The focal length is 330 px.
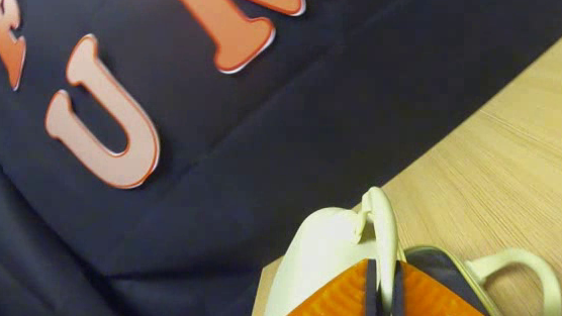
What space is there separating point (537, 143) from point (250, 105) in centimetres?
52.3

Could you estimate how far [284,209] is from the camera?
72.9 centimetres

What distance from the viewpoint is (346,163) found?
0.67 m

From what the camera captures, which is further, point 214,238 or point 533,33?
point 214,238

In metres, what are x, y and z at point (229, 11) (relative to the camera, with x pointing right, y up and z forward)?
(-0.108, 0.287, 0.523)

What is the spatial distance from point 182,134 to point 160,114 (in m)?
0.07

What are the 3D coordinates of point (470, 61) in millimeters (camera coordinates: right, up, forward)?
(373, 222, 538)

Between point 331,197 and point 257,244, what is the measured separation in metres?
0.24

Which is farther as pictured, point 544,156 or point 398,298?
point 544,156

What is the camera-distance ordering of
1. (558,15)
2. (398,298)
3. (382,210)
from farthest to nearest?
(558,15) > (382,210) > (398,298)

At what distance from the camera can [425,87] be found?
57.4 centimetres

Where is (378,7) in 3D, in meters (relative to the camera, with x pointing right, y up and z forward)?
(0.163, 0.311, 0.508)

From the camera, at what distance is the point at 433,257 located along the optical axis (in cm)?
33.1

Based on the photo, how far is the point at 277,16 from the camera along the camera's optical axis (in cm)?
52.8

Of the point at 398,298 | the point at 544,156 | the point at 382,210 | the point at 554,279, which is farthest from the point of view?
the point at 544,156

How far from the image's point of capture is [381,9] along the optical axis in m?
0.51

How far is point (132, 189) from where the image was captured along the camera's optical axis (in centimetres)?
71.8

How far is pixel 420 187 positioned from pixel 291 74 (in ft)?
1.16

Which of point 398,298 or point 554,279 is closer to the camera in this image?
point 398,298

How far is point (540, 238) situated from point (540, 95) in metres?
0.37

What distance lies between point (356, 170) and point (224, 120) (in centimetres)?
29.6

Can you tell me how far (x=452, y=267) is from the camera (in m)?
0.29

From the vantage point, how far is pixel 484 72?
0.55 meters
